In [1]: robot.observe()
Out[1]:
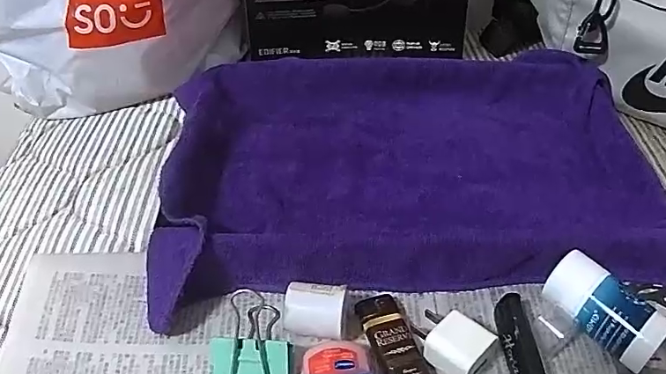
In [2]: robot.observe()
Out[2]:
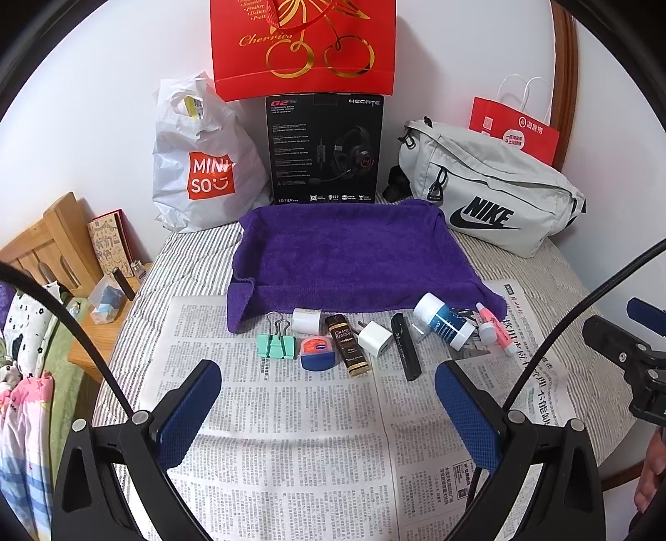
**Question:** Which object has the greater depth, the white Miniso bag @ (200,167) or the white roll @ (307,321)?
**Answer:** The white Miniso bag.

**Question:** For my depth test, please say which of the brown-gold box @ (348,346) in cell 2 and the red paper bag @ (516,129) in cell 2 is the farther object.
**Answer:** I'd go with the red paper bag.

